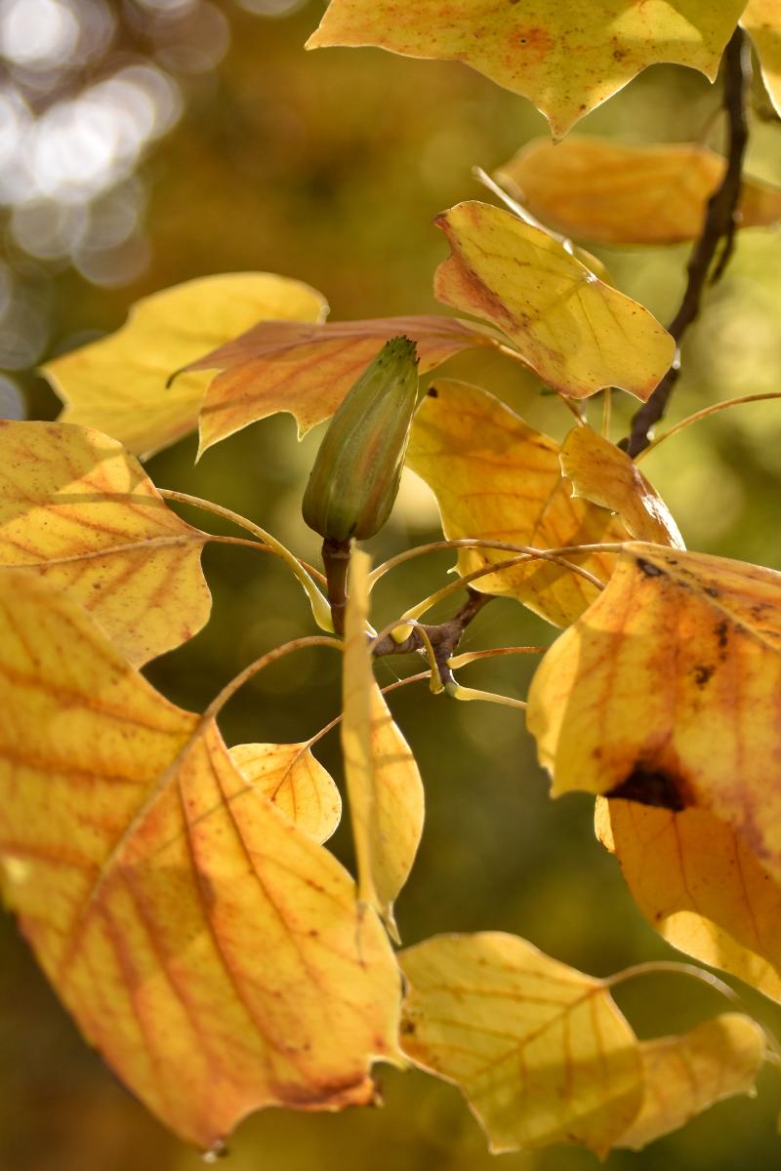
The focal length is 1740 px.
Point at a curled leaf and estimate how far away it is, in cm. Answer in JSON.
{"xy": [163, 350], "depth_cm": 59.1}
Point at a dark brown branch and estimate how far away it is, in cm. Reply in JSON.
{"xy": [708, 239], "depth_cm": 59.4}
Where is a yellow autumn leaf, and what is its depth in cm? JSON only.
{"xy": [377, 765], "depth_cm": 40.9}
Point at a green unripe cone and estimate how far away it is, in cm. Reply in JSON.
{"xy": [365, 447], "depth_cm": 43.8}
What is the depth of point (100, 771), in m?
0.386
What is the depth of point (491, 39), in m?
0.445
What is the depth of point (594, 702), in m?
0.384
